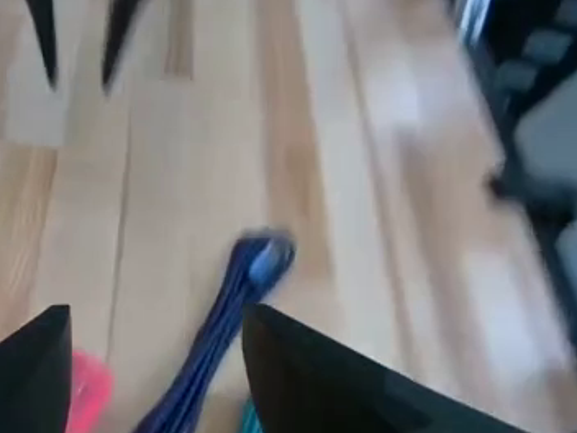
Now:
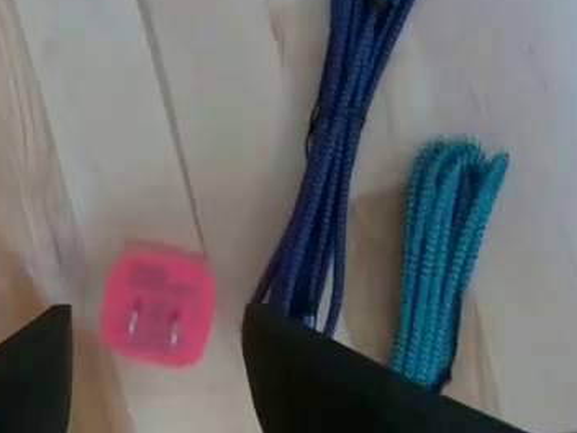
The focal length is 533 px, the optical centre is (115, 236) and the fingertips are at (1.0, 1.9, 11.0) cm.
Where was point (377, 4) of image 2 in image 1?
[247, 283]
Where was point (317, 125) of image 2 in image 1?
[200, 337]
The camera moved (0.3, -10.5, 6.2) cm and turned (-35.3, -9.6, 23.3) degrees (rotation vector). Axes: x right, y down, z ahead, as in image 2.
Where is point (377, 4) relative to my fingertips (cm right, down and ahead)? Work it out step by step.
In image 1: (247, 283)
Lens distortion: small
With the camera's turn undone = (247, 283) rotated by (35.3, 9.6, -23.3) degrees = (315, -175)
Parallax in y = -175 - 4 = -179 px
Pixels from centre = -175 - 236 = -411 px
Depth = (focal length * move down - pixels from centre * move ahead) / parallax = (533 * (-10.5) - (-411) * 6.2) / (-179) = (-5596.5 - (-2548.2)) / (-179) = -3048.3 / (-179) = 17.0 cm
Right of the camera: about 8.5 cm
Down from the camera: about -7.5 cm
Offset = (right, down, depth) - fingertips = (8.5, -7.5, 17.0) - (1.0, 1.9, 11.0) = (7.5, -9.4, 6.0) cm
Between the fingers? no
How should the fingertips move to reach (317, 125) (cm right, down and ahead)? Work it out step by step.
In image 1: (200, 337)
Lens distortion: small
With the camera's turn undone = (200, 337) rotated by (35.3, 9.6, -23.3) degrees = (274, -74)
Parallax in y = -74 - 125 = -199 px
Pixels from centre = -74 - 236 = -310 px
Depth = (focal length * move down - pixels from centre * move ahead) / parallax = (533 * (-10.5) - (-310) * 6.2) / (-199) = (-5596.5 - (-1922)) / (-199) = -3674.5 / (-199) = 18.5 cm
Right of the camera = (x - centre x) * depth / focal length = (317 - 115) * 18.5 / 533 = 7.0 cm
Down from the camera = (y - centre y) * depth / focal length = (125 - 236) * 18.5 / 533 = -3.9 cm
Offset = (right, down, depth) - fingertips = (7.0, -3.9, 18.5) - (1.0, 1.9, 11.0) = (6.0, -5.8, 7.5) cm
Between the fingers? no
